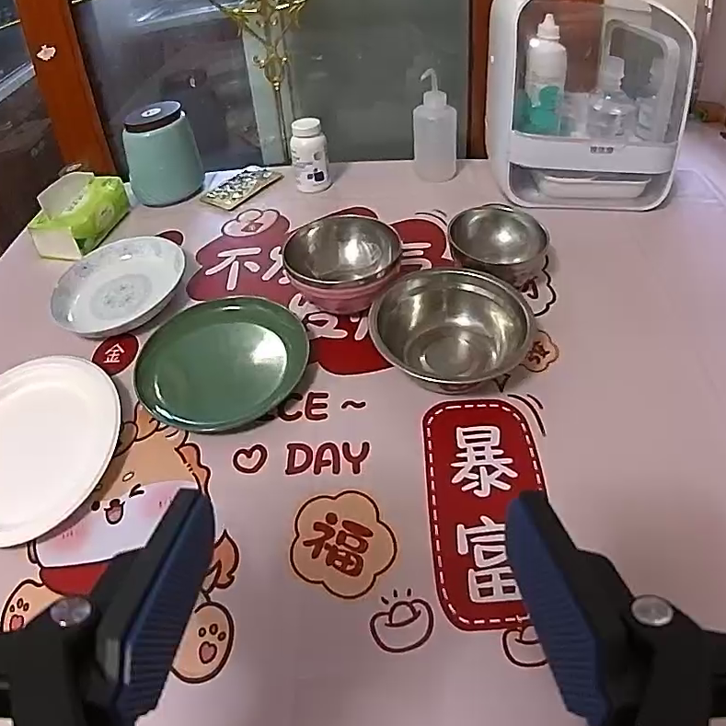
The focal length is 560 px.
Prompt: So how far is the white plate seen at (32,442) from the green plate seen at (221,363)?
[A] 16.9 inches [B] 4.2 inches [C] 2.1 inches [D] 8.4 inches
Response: [D] 8.4 inches

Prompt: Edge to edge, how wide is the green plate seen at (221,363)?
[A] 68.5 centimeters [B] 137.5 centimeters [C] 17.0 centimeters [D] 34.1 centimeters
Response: [C] 17.0 centimeters

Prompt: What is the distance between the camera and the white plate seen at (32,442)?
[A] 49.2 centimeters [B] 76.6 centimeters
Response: [A] 49.2 centimeters

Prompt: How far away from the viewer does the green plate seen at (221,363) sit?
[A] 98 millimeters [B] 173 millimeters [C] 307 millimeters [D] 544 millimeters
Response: [D] 544 millimeters

